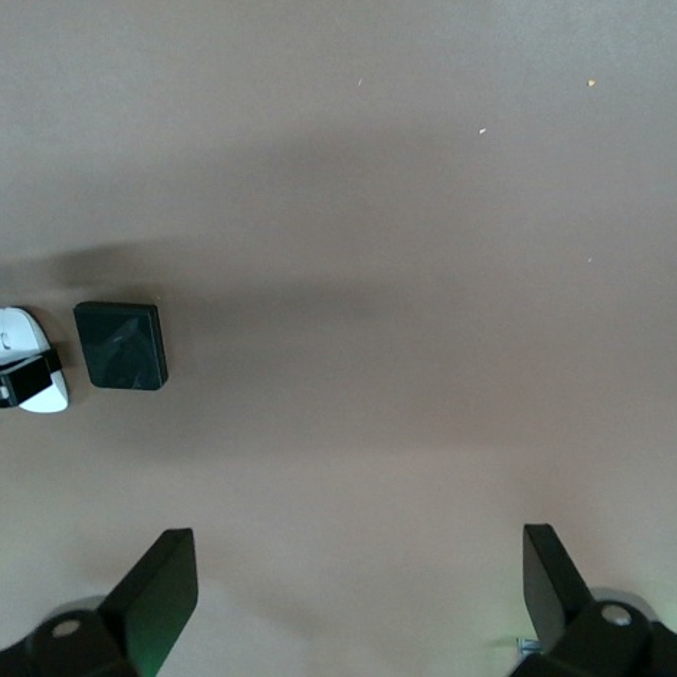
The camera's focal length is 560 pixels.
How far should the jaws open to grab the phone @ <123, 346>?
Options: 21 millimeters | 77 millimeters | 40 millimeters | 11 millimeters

77 millimeters

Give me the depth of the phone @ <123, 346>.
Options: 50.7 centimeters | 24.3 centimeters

50.7 centimeters

